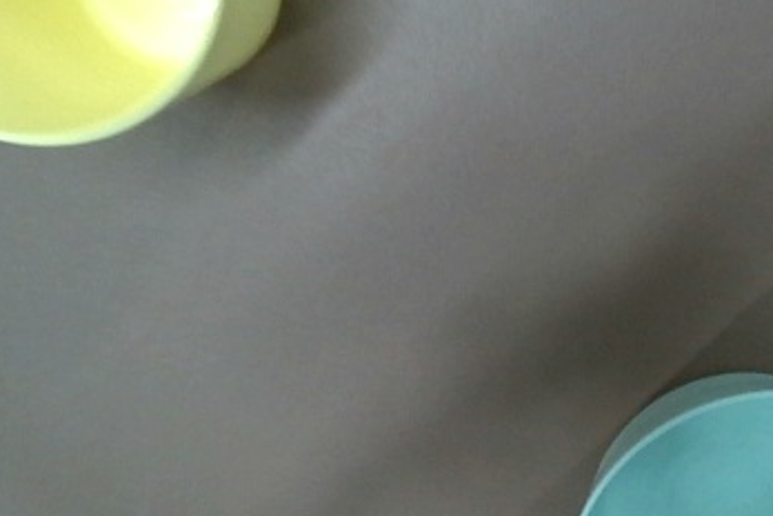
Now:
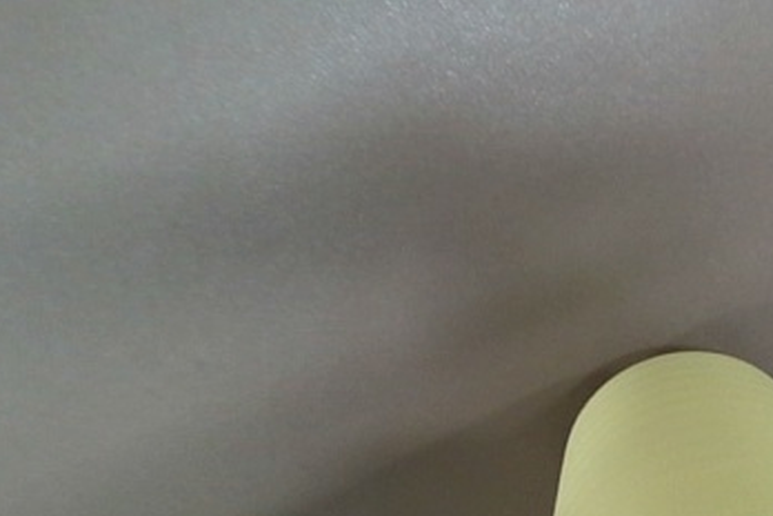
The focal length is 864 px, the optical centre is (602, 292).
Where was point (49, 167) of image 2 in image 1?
out of view
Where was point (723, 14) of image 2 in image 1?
out of view
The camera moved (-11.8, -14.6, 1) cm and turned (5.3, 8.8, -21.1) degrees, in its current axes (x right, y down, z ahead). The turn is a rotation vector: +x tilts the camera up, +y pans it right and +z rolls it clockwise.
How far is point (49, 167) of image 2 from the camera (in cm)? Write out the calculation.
Match in image 1: out of view, so can't triangulate
Estimated depth ≈ 17.7 cm
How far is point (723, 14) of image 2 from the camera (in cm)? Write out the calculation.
Match in image 1: out of view, so can't triangulate
Estimated depth ≈ 18.8 cm
